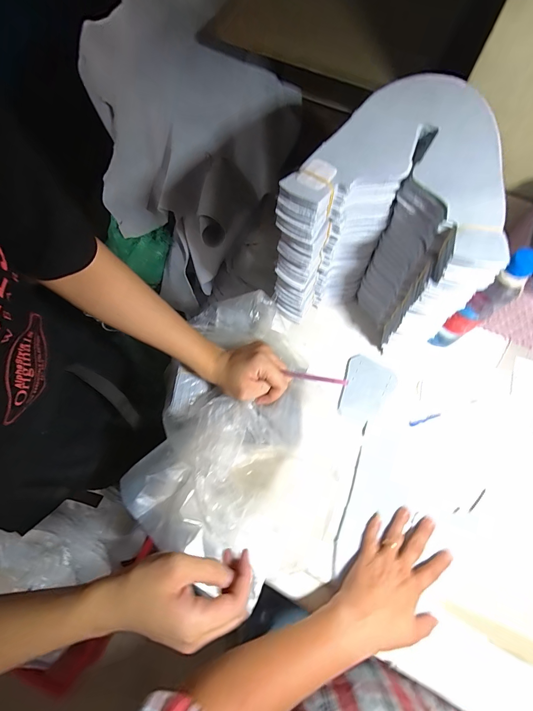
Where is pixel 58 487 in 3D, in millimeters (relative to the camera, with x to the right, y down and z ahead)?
(-317, 201, 502)

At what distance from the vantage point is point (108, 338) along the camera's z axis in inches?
29.31

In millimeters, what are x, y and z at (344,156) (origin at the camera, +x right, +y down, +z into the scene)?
(106, -269, 444)

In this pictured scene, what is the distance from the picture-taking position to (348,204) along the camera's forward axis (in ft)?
1.309

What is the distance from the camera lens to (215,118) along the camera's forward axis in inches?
31.06

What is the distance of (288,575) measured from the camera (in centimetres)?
46.6

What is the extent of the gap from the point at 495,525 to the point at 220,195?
884 mm

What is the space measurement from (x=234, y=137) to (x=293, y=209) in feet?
1.717

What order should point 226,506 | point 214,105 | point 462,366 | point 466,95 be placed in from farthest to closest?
point 214,105 > point 462,366 > point 466,95 > point 226,506

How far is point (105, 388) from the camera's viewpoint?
48.1cm

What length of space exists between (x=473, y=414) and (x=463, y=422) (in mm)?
26

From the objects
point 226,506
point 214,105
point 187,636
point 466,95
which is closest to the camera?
point 187,636

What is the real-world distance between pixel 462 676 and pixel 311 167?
2.214 ft

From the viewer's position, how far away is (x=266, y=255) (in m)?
0.874

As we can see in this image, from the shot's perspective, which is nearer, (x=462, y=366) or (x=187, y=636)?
(x=187, y=636)

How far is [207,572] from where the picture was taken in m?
0.304

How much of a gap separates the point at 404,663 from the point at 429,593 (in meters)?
0.093

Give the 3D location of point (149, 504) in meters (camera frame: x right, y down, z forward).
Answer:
(-0.175, 0.223, 0.492)

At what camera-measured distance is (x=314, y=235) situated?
39.6 centimetres

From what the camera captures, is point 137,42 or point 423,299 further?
point 137,42

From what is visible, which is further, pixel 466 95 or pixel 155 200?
pixel 155 200

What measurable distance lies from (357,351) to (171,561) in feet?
1.400

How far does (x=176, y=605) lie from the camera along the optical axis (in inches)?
11.12
